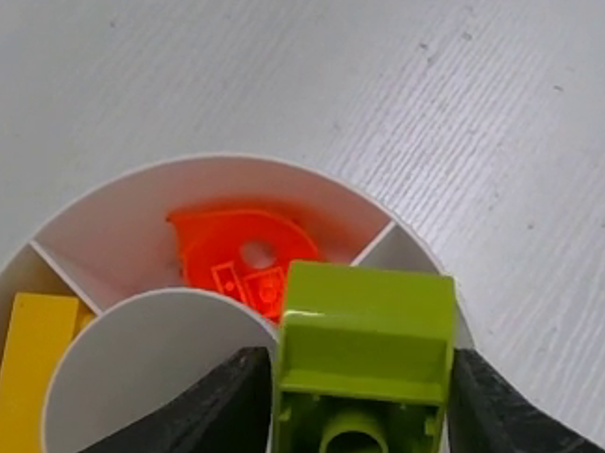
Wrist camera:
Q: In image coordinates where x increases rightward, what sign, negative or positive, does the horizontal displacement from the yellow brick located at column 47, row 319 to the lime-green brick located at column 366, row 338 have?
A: positive
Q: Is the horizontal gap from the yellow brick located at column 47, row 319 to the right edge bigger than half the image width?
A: yes
